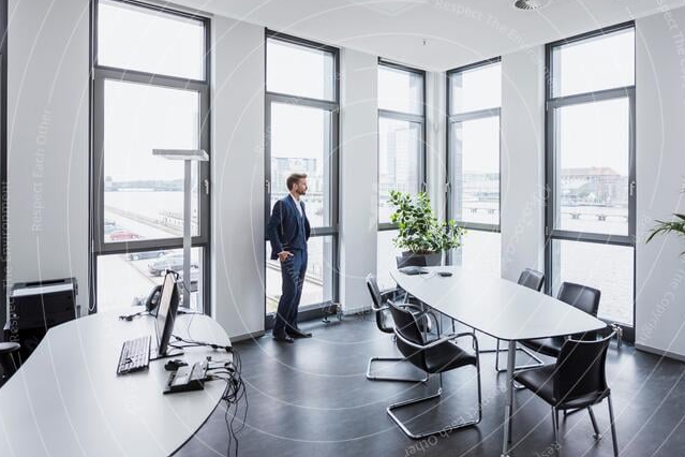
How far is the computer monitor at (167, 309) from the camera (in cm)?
200.8
